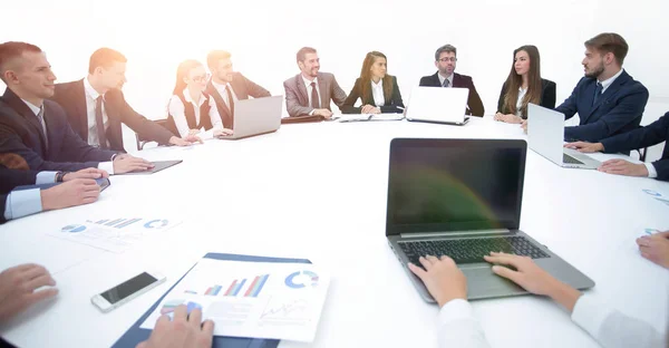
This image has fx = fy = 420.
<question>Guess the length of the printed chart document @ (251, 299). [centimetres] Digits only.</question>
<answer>27.5</answer>
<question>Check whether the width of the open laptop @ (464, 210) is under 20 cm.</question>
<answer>no</answer>
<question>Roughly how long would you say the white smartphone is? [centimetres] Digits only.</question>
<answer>13.4</answer>
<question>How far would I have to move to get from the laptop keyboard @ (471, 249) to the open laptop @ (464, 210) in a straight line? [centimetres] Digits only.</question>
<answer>10.1</answer>
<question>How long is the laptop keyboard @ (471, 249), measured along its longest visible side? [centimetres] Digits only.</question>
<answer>29.6</answer>
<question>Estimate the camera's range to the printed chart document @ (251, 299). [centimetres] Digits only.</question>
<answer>71.8</answer>
